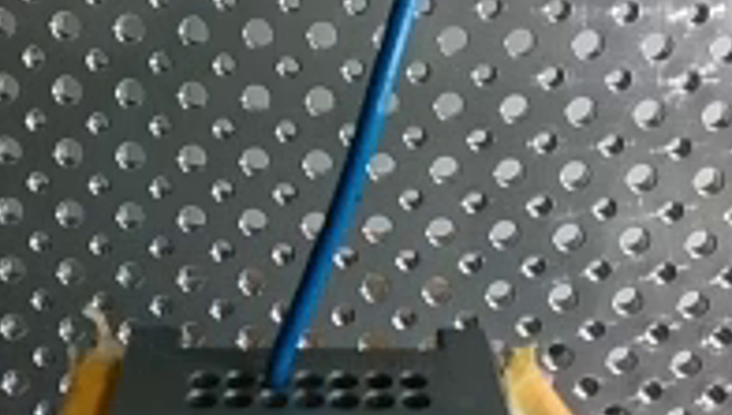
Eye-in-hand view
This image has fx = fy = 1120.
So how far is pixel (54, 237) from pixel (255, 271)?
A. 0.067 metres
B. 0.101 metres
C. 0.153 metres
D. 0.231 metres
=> A
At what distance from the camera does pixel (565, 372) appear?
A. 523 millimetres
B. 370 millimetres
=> B
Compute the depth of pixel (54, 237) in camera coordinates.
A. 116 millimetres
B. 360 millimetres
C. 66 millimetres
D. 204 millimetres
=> B
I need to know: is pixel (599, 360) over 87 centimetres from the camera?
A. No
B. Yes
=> A
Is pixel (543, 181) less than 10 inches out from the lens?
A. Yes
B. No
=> B
